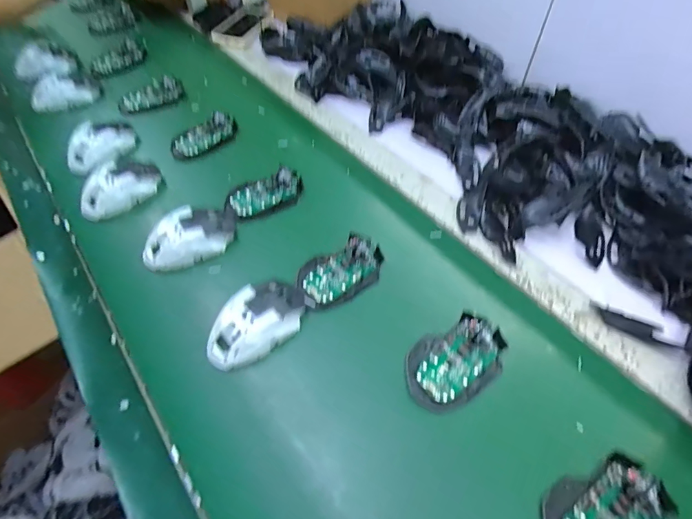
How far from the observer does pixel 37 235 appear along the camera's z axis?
537 mm

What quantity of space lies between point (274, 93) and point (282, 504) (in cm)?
66.1

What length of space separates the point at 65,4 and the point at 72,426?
0.951 metres

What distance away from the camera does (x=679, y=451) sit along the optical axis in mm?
368

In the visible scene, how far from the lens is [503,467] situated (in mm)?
391

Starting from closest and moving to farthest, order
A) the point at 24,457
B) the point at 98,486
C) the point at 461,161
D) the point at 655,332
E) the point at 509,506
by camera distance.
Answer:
the point at 509,506 → the point at 655,332 → the point at 461,161 → the point at 98,486 → the point at 24,457

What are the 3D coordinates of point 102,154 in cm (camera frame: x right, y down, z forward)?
(-37.4, -16.2, 60.8)

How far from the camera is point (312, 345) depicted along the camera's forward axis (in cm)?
43.0

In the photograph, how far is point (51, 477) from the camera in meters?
0.715

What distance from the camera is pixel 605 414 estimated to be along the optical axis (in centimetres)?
39.3

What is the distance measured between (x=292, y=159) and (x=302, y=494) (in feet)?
1.481

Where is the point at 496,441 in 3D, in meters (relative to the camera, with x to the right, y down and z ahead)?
(0.151, 0.183, 0.397)

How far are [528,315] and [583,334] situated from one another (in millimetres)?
60

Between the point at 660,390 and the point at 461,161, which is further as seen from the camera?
the point at 461,161

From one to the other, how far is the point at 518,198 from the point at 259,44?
2.082 feet

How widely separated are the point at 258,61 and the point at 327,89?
19.5 centimetres

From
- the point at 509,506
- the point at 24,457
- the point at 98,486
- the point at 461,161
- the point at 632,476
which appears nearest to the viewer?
the point at 632,476

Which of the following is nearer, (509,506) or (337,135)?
(509,506)

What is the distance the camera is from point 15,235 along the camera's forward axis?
620 millimetres

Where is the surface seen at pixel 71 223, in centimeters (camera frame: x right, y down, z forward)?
(-38.8, -5.1, 55.9)

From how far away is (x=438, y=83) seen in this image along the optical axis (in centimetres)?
68.9

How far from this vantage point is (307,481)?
1.207 ft

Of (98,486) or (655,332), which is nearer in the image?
(655,332)
